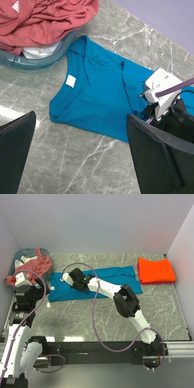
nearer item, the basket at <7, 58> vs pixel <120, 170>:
the basket at <7, 58>
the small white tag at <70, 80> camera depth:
37.7 centimetres
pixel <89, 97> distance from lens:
39.3 centimetres
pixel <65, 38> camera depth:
32.1 centimetres
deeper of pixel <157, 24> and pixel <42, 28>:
pixel <157, 24>
